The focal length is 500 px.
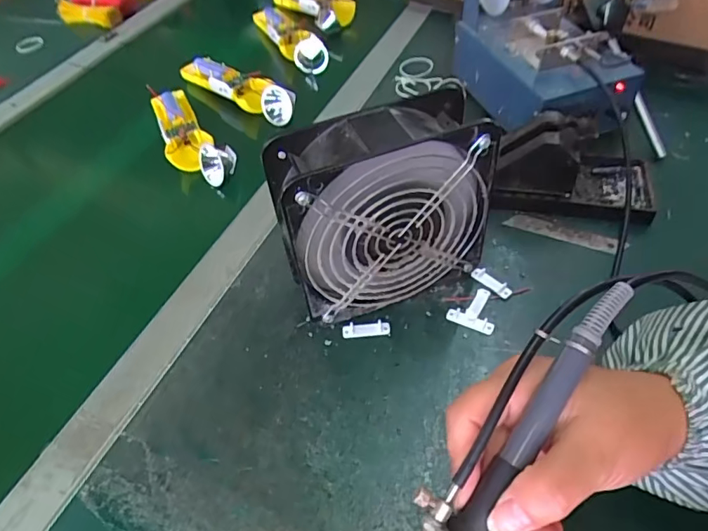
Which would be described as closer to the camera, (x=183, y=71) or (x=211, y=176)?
(x=211, y=176)

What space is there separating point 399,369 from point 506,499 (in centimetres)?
16.6

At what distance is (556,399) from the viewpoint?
0.218m

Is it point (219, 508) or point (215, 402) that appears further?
point (215, 402)

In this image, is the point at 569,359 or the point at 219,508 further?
the point at 219,508

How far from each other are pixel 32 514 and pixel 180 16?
96.6cm

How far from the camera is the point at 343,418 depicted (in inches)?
13.66

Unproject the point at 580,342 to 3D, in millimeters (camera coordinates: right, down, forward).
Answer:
(100, 34, 219)

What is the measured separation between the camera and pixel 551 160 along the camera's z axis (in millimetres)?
434

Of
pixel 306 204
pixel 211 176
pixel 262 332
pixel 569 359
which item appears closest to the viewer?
pixel 569 359

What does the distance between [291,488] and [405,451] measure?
78 mm

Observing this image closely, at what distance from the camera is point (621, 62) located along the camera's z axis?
1.611 ft

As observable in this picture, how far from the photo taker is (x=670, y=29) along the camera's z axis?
23.12 inches

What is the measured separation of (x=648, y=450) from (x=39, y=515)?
0.355m

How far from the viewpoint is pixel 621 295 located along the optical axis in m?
0.223

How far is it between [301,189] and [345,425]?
16.6cm

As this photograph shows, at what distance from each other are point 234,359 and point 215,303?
63 mm

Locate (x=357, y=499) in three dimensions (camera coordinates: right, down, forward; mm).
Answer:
(2, 147, 311)

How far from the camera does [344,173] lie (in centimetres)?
29.3

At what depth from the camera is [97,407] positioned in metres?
0.365

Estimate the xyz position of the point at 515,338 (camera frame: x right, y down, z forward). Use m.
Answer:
(0.123, 0.055, 0.376)

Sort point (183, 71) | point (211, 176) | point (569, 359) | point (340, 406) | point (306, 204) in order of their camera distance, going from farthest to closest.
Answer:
point (183, 71) > point (211, 176) > point (340, 406) > point (306, 204) > point (569, 359)

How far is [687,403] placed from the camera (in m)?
0.233
